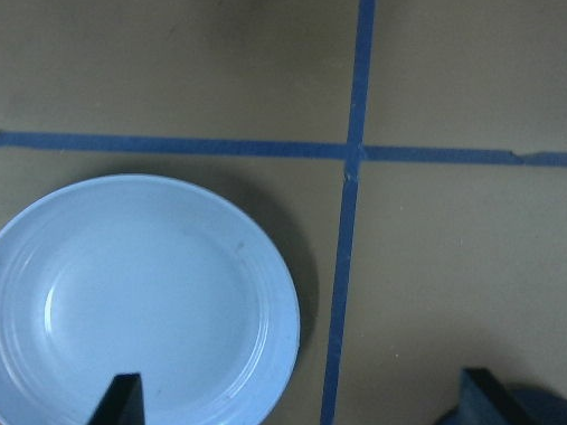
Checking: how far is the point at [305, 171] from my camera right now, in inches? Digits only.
12.9
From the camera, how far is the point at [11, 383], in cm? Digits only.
32.3
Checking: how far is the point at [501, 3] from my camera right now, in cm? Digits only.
31.8
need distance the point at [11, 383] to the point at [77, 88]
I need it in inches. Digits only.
7.4
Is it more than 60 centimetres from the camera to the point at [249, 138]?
no
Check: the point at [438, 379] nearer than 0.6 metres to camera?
yes
